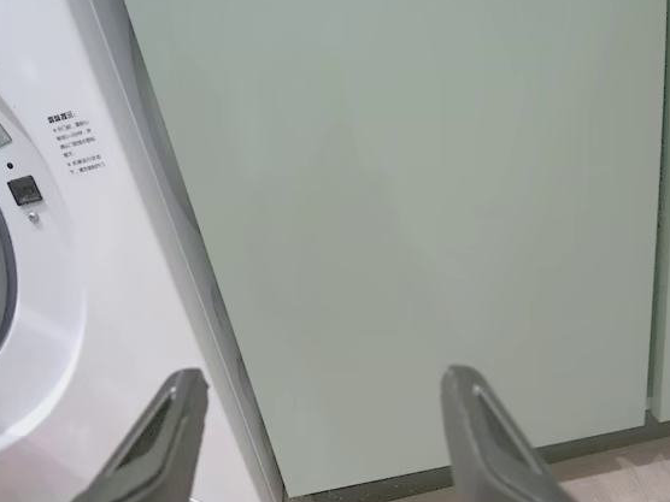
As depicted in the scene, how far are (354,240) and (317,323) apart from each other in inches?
3.61

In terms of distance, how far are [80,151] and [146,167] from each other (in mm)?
53

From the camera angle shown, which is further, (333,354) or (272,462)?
(272,462)

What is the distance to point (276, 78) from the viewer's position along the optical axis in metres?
0.500

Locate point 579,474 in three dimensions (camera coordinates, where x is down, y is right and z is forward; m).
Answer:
(0.283, 0.309, 0.719)

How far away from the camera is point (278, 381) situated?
0.599m

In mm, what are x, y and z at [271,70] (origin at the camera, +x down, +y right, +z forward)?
(-142, -51, 497)

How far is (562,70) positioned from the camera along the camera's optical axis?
518mm

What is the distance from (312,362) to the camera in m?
0.594

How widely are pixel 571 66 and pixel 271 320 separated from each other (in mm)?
342

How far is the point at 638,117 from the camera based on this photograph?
537 mm

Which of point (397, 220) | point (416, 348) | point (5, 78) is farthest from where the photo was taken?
point (416, 348)

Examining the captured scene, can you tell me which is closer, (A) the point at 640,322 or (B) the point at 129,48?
(B) the point at 129,48

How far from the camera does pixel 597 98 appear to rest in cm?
52.7

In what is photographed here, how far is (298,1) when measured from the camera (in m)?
0.483

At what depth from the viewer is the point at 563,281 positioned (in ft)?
1.924

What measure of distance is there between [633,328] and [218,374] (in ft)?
1.410

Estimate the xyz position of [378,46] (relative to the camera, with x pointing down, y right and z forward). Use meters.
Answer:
(-0.160, 0.035, 0.498)

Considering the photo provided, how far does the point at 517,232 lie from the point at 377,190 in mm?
140

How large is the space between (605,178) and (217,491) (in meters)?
0.511

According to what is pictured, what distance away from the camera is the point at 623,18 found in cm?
50.8

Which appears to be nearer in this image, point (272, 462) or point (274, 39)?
point (274, 39)

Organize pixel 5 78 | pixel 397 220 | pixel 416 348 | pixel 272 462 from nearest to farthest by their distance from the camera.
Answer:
pixel 5 78 → pixel 397 220 → pixel 416 348 → pixel 272 462
